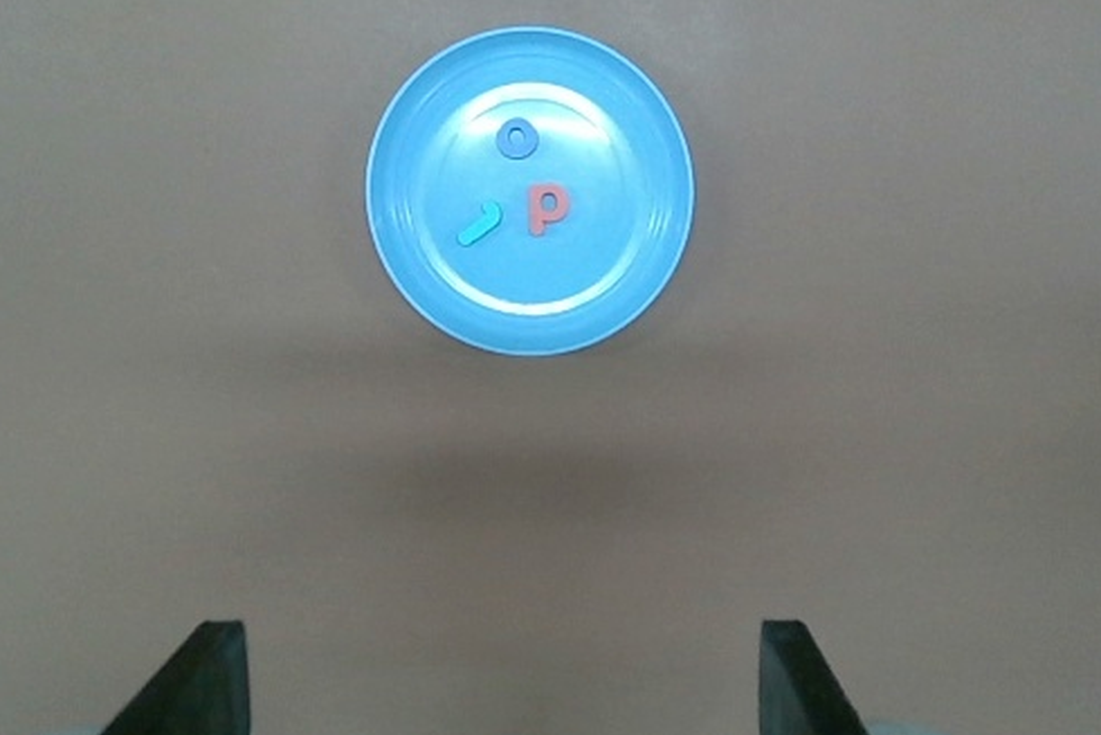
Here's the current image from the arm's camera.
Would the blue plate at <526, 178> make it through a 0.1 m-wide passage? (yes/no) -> no
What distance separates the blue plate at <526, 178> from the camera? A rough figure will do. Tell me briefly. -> Somewhere near 0.54 m.
